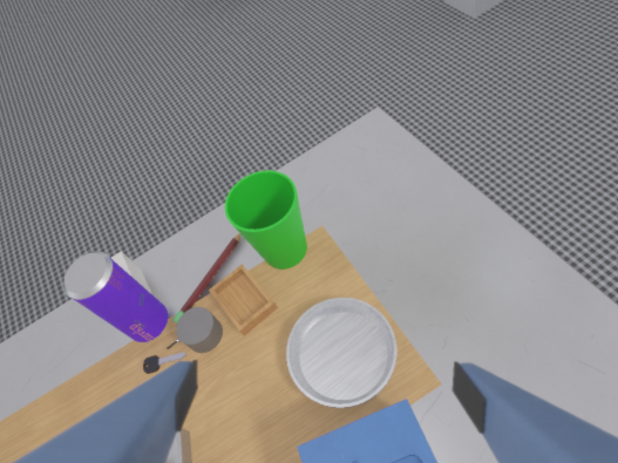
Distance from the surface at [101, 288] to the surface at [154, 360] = 13 centimeters
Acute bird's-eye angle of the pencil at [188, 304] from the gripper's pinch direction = 58°
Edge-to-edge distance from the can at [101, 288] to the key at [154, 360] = 2 centimeters
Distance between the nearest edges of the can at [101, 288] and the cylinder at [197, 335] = 3 centimeters
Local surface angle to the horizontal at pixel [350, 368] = 0°
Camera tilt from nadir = 35°
